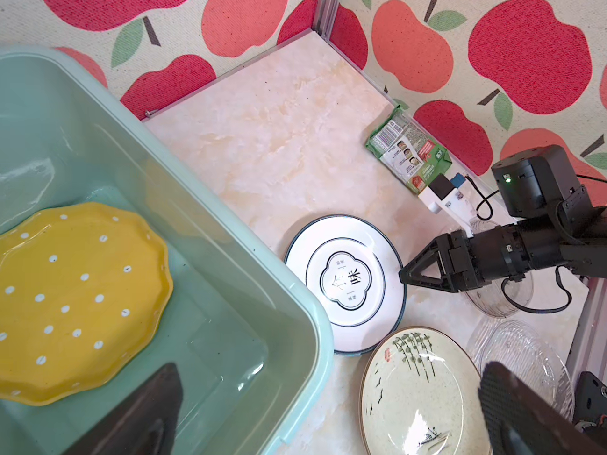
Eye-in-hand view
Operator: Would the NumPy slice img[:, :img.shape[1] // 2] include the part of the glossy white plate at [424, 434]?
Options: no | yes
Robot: no
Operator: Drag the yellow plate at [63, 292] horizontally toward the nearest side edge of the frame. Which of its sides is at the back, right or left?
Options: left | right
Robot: right
